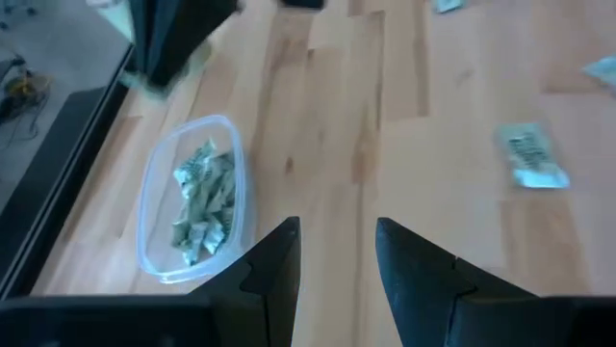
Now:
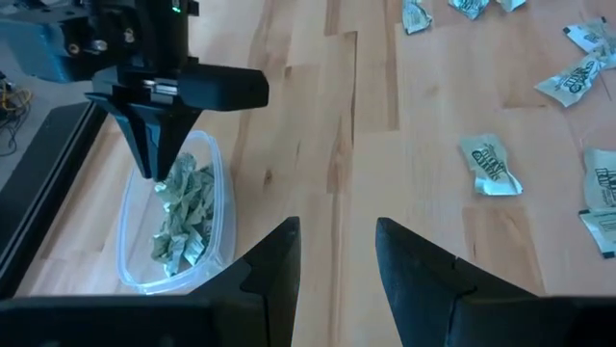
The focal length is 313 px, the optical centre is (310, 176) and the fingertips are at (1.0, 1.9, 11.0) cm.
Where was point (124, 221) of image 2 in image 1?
[143, 207]
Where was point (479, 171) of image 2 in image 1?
[518, 161]
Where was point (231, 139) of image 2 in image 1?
[250, 124]
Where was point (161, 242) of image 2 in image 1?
[180, 230]
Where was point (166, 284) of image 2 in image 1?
[185, 274]
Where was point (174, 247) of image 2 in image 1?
[194, 235]
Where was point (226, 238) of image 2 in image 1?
[247, 227]
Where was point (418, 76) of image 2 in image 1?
[449, 59]
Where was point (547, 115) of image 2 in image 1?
[595, 100]
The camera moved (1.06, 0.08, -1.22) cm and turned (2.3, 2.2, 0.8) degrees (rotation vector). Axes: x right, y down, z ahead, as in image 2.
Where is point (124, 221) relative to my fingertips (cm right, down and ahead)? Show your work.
Same point in image 1: (143, 207)
Lens distortion: small
With the camera's turn undone = (143, 207) rotated by (-2.3, -2.2, -0.8) degrees = (127, 223)
Parallax in x = 127 − 124 = 3 px, too small to triangulate
Depth ≈ 29.5 cm
Right of the camera ≈ -17.7 cm
Down from the camera ≈ 4.3 cm
From the fingertips = (right, down, depth) − fingertips = (-17.7, 4.3, 29.5) − (1.0, 1.9, 11.0) = (-18.7, 2.4, 18.5) cm
Between the fingers? no
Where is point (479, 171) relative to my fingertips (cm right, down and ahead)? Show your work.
Same point in image 1: (518, 161)
Lens distortion: small
With the camera's turn undone = (518, 161) rotated by (-2.3, -2.2, -0.8) degrees = (501, 171)
Parallax in x = 501 − 479 = 22 px
Pixels from centre = 501 − 310 = 191 px
Depth = (focal length × move right − pixels from centre × move ahead) / parallax = (313 × 1.06 − 191 × (-1.22)) / 22 = (331.78 − (-233.02)) / 22 = 564.8 / 22 = 25.7 cm
Right of the camera = (x − centre x) × depth / focal length = (479 − 310) × 25.7 / 313 = 13.9 cm
Down from the camera = (y − centre y) × depth / focal length = (171 − 176) × 25.7 / 313 = -0.4 cm
From the fingertips = (right, down, depth) − fingertips = (13.9, -0.4, 25.7) − (1.0, 1.9, 11.0) = (12.9, -2.3, 14.7) cm
Between the fingers? no
